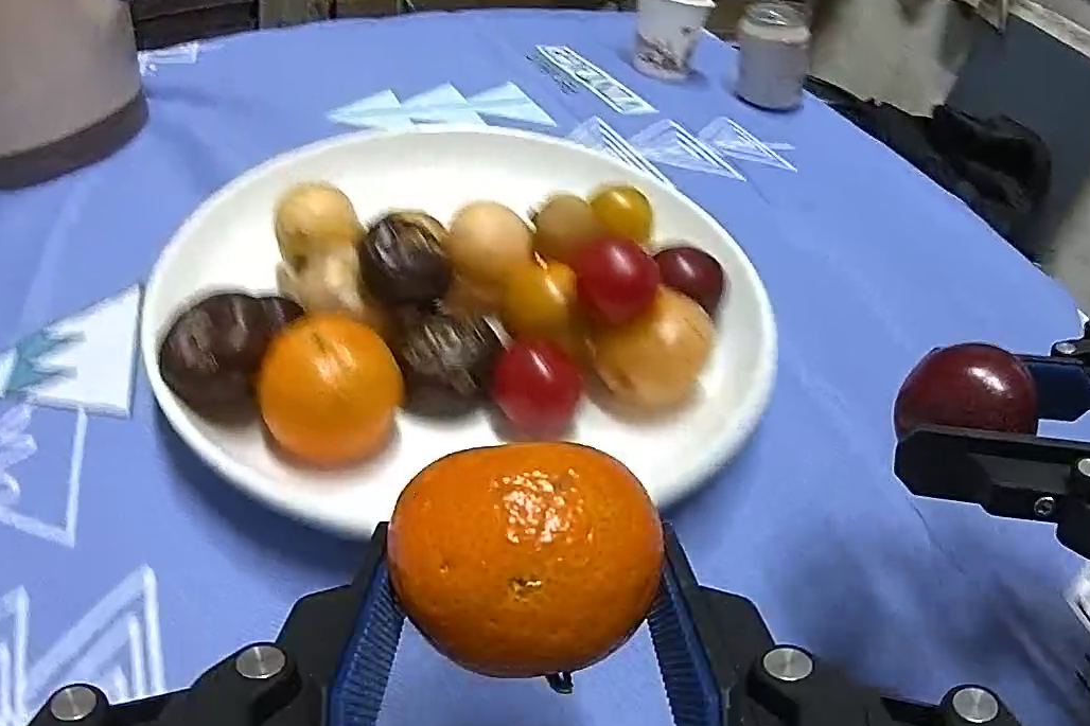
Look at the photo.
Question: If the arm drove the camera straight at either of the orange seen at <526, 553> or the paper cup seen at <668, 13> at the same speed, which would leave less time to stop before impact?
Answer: the orange

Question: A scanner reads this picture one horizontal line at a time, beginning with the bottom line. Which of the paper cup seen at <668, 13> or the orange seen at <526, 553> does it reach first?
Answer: the orange

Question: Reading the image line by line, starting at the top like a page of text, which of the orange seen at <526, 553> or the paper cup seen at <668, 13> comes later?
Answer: the orange

